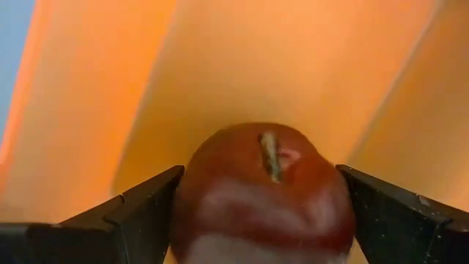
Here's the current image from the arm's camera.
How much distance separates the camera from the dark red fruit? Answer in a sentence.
It's about 7.2 cm away.
